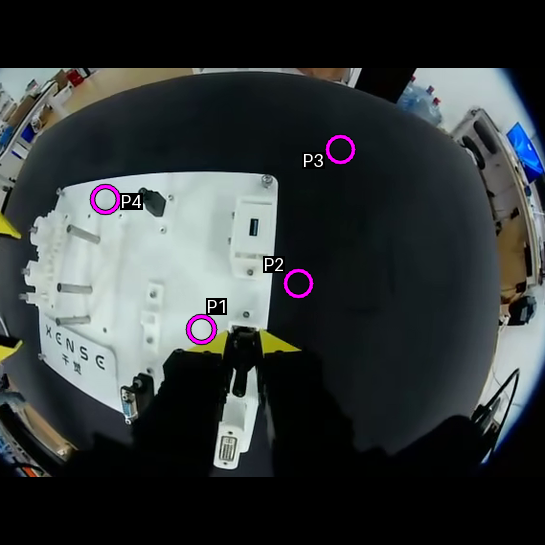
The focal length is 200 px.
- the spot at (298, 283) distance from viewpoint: 6 in
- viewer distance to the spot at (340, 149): 7 in
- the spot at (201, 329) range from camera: 6 in
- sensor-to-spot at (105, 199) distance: 6 in
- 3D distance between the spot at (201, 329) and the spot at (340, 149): 8 in
